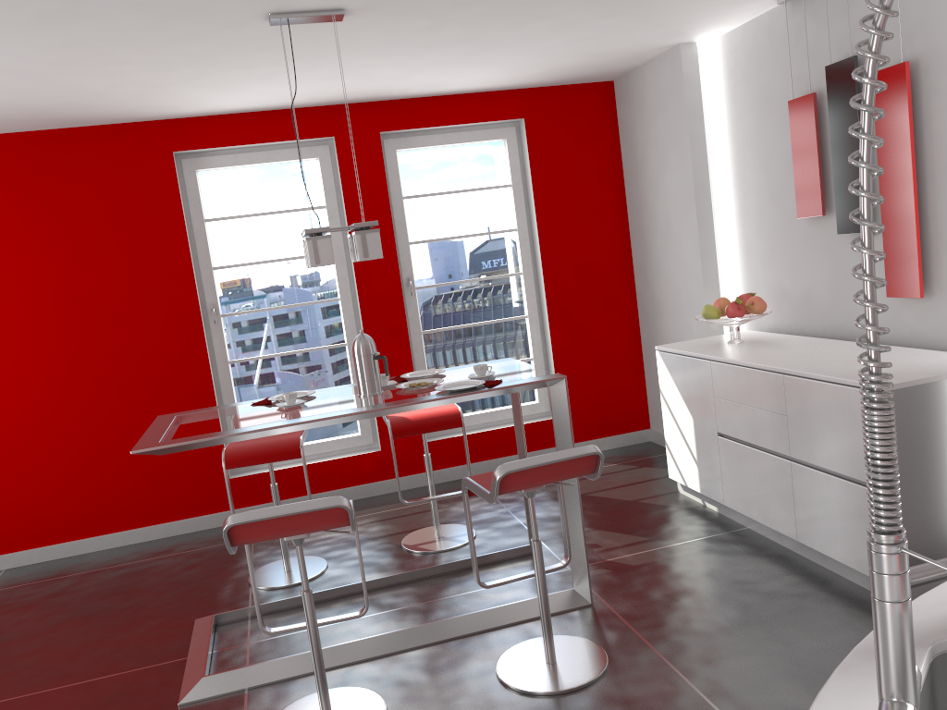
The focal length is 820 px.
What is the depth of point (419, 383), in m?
3.592
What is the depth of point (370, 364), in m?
3.491
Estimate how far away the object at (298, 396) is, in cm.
374.8
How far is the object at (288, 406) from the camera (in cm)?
354.0
